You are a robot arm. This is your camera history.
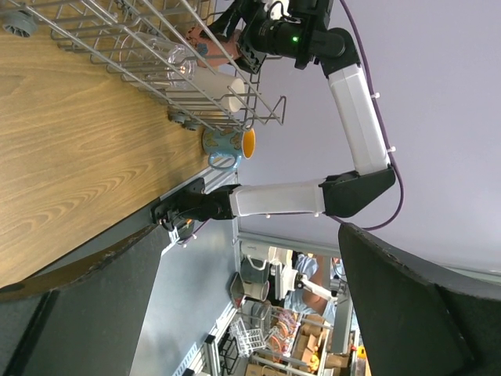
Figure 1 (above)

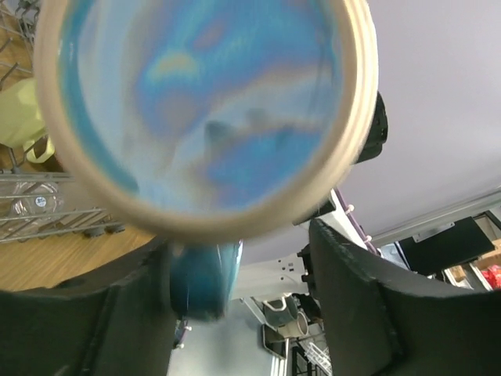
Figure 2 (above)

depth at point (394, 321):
64 mm.
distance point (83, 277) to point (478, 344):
89 mm.
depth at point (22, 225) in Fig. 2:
384 mm.
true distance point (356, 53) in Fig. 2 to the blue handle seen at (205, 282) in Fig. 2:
88 mm.
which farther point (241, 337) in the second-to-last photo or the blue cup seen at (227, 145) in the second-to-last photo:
Point (241, 337) in the second-to-last photo.
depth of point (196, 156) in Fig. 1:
771 mm.
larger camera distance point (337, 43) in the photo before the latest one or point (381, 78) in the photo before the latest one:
Point (381, 78) in the photo before the latest one.
